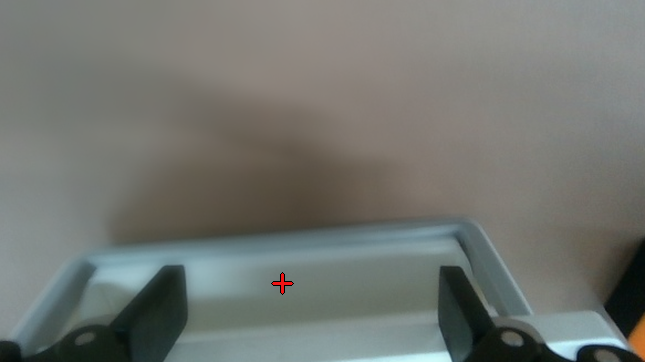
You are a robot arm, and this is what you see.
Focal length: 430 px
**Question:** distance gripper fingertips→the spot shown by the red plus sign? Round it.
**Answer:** 14 cm

